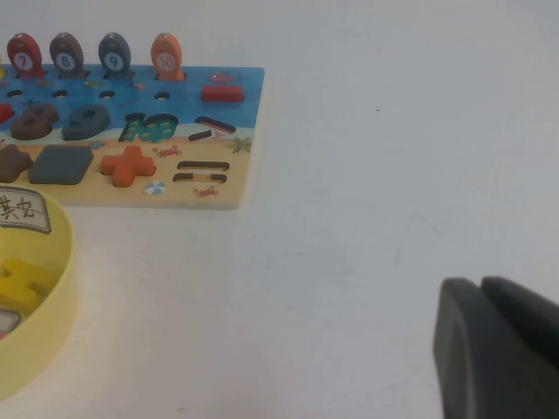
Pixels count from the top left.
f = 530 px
The spot at pixel 348,186 has a depth from the camera of 35.2cm.
Of the spot at pixel 69,85 and the spot at pixel 507,251, the lower depth value goes to the spot at pixel 507,251.
The nearer to the camera, of the spot at pixel 210,373 and the spot at pixel 85,142, is the spot at pixel 210,373.
The photo places the spot at pixel 320,293 at a depth of 28.5cm.
A straight line from the spot at pixel 348,186 to the spot at pixel 507,251 would be 10.5cm long.
The distance from the camera to the spot at pixel 128,378 is 25.5cm.
